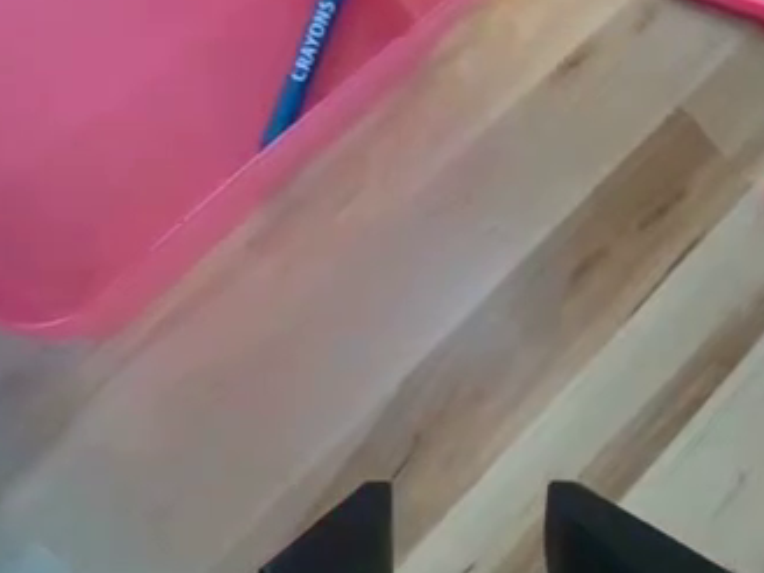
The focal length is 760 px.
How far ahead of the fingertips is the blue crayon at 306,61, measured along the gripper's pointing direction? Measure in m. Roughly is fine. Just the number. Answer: 0.18
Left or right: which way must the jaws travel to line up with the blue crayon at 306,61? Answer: left
